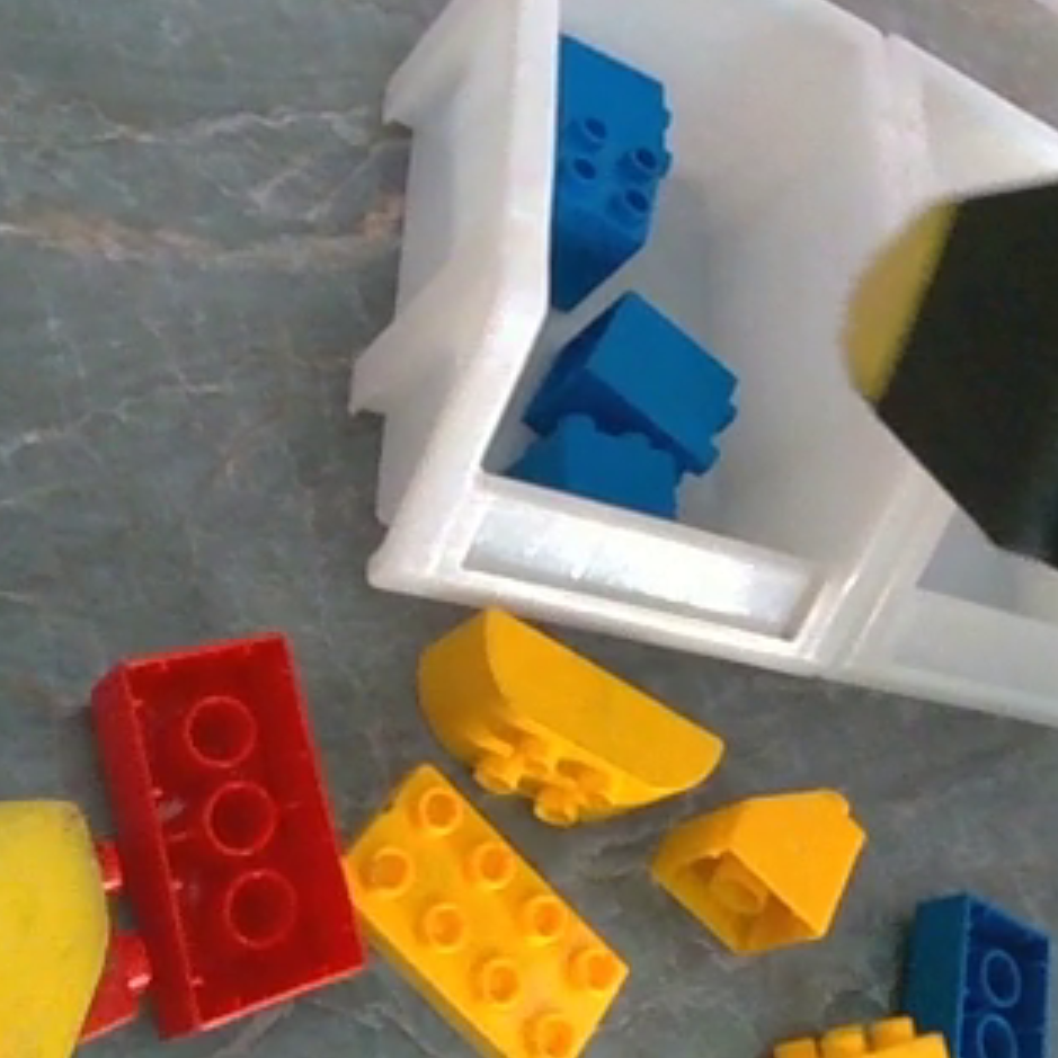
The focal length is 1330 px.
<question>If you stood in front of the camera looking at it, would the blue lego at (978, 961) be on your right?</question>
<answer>No</answer>
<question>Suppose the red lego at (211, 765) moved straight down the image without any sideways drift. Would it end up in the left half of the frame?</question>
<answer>Yes</answer>
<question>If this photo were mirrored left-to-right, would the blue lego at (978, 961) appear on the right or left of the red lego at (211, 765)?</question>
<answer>Left</answer>
